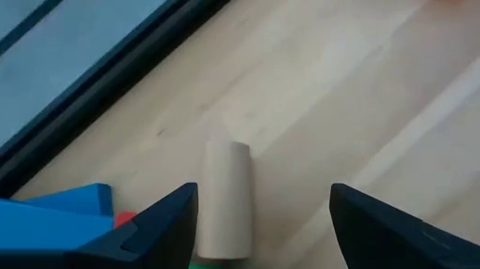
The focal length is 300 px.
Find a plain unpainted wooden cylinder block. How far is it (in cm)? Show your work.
Pixel: (225, 185)
Edges: (223, 259), (228, 141)
Size in the image = √((228 - 223)² + (259 - 141)²) = 118 px
Real size ≈ 6.1 cm
Distance from the camera = focal length · real size / size in the image = 300 · 6.1 / 118 = 15.5 cm
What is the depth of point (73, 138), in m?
0.209
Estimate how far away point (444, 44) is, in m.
0.183
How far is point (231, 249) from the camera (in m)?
0.154
